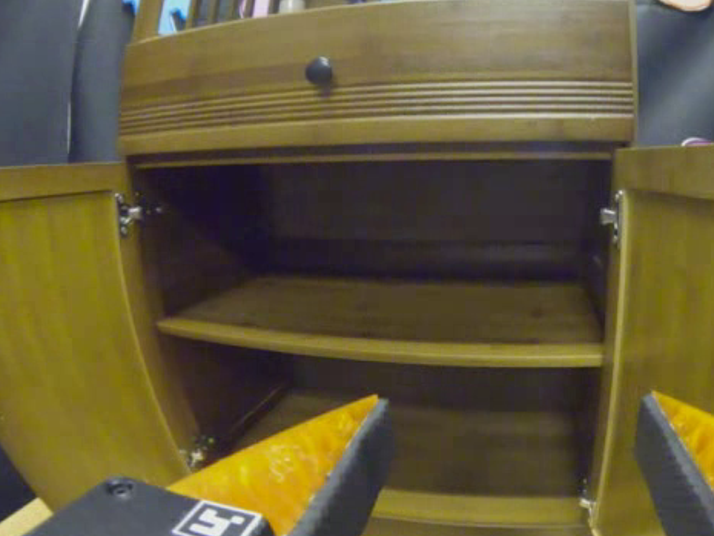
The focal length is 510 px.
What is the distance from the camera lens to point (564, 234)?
2.535ft

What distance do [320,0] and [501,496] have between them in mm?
1009

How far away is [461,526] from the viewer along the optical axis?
0.61 metres

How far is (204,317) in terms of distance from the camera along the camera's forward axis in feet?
2.12

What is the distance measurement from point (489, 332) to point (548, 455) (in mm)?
348

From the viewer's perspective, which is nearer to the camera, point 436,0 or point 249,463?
point 249,463

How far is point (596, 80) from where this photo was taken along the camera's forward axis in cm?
36.2

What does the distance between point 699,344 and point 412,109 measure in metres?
0.32

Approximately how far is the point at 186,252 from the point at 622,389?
0.58 metres

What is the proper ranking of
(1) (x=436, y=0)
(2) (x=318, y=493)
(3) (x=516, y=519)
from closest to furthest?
(2) (x=318, y=493), (1) (x=436, y=0), (3) (x=516, y=519)

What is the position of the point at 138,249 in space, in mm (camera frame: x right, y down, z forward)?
(-279, -17, 579)

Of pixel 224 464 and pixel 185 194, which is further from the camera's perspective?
pixel 185 194

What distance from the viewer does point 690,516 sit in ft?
0.26

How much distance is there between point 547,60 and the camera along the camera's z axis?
0.37 meters

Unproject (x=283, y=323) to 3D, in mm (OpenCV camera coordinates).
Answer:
(-96, 79, 618)

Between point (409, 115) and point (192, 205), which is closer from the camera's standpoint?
point (409, 115)

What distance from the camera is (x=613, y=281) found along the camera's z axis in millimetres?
412

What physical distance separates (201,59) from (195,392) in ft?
1.68

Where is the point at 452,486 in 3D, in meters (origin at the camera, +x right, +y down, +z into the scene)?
(0.118, 0.380, 0.679)

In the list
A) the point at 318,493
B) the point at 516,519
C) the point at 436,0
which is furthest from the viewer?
the point at 516,519

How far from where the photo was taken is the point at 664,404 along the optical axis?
0.410 ft

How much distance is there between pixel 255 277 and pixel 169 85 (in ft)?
1.37

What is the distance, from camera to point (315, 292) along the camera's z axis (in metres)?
0.73
